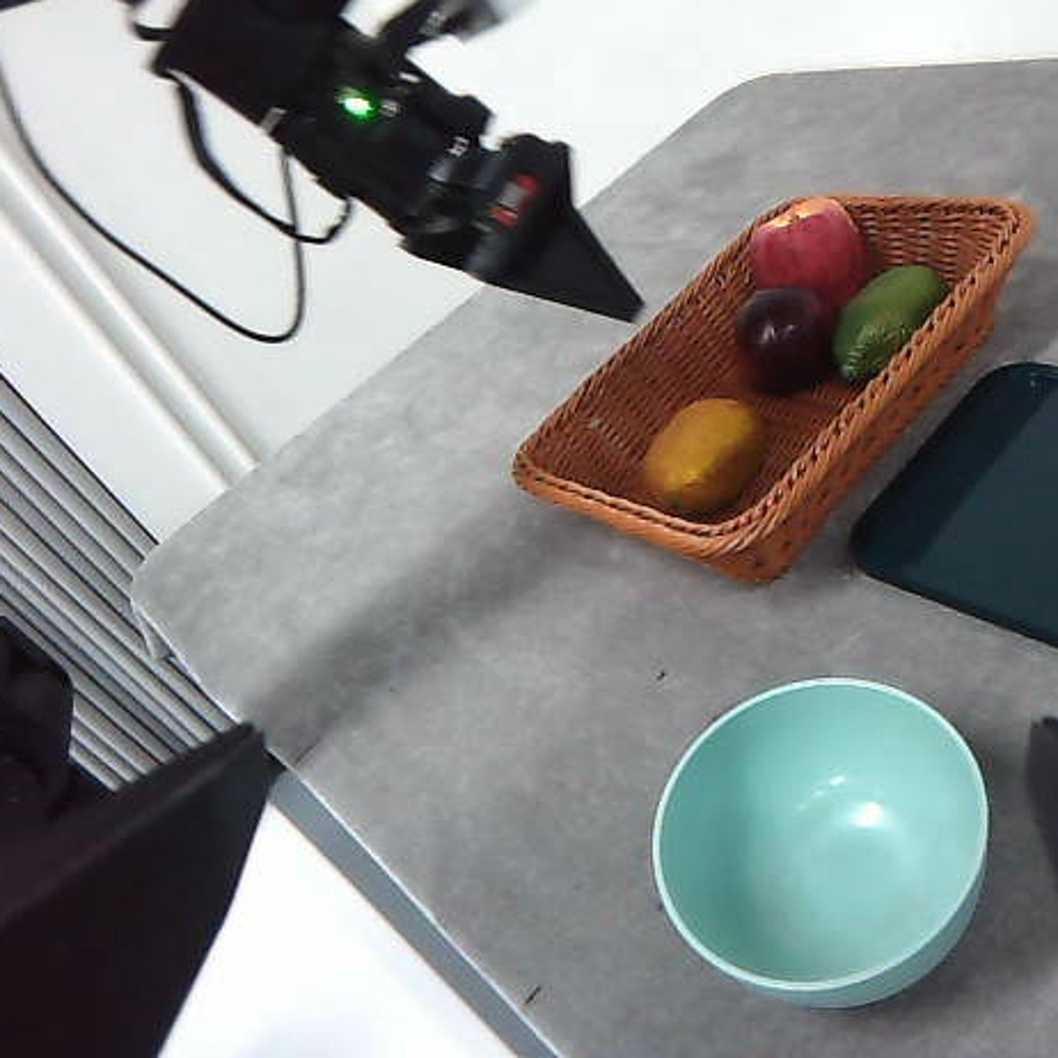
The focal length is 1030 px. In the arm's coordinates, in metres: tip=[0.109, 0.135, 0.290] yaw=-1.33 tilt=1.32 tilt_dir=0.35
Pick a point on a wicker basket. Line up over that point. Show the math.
Wicker basket: pixel (788, 491)
Where the gripper would land: below the image
Offset right in the image ≈ -0.013 m
Offset up in the image ≈ 0.312 m
Image right, in the arm's axes = (cos(yaw), sin(yaw)) = (cos(-1.33), sin(-1.33)) = (0.238, -0.971)
Image up, in the arm's axes = (-sin(yaw), cos(yaw)) = (0.971, 0.238)
Move = offset right · image right + offset up · image up = -0.013 · (0.238, -0.971) + 0.312 · (0.971, 0.238) = (0.300, 0.087) m
New position = tip + move = (0.109, 0.135) + (0.300, 0.087) = (0.409, 0.222) m
Length of the move = √(0.300² + 0.087²) = 0.312 m
Already lined up (within 0.02 m)? 0.312 ≥ 0.02, so no
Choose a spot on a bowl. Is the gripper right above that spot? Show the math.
Bowl: pixel (823, 818)
Where the gripper would land: below the image
Offset right in the image ≈ -0.032 m
Offset up in the image ≈ 0.170 m
Image right, in the arm's axes = (cos(yaw), sin(yaw)) = (cos(-1.33), sin(-1.33)) = (0.238, -0.971)
Image up, in the arm's axes = (-sin(yaw), cos(yaw)) = (0.971, 0.238)
Move = offset right · image right + offset up · image up = -0.032 · (0.238, -0.971) + 0.170 · (0.971, 0.238) = (0.157, 0.072) m
New position = tip + move = (0.109, 0.135) + (0.157, 0.072) = (0.266, 0.207) m
Length of the move = √(0.157² + 0.072²) = 0.173 m
Lined up (within 0.02 m)? 0.173 ≥ 0.02, so no
